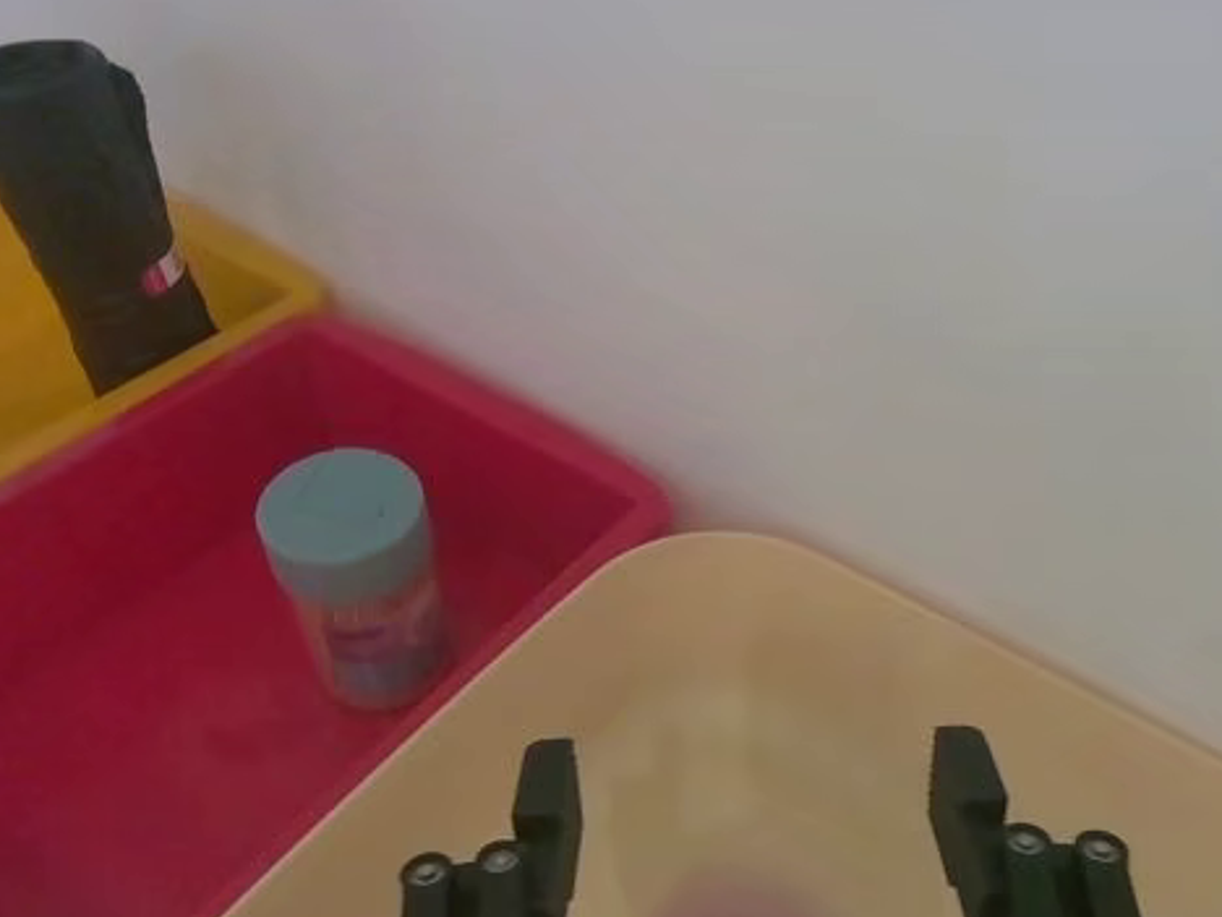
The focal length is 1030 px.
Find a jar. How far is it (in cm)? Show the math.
Position in the image: (340, 515)
Edge pixels: (292, 602), (431, 556)
Size in the image = √((431 − 292)² + (602 − 556)²) = 146 px
Real size ≈ 4.3 cm
Distance from the camera = focal length × real size ÷ size in the image = 1030 × 4.3 ÷ 146 = 30.3 cm
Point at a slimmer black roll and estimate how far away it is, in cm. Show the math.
Position in the image: (50, 116)
Edge pixels: (18, 233), (156, 163)
Size in the image = √((156 − 18)² + (233 − 163)²) = 155 px
Real size ≈ 4.9 cm
Distance from the camera = focal length × real size ÷ size in the image = 1030 × 4.9 ÷ 155 = 32.6 cm
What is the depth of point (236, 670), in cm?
36.1
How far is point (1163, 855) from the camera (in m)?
0.297
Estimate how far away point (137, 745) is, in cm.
33.9
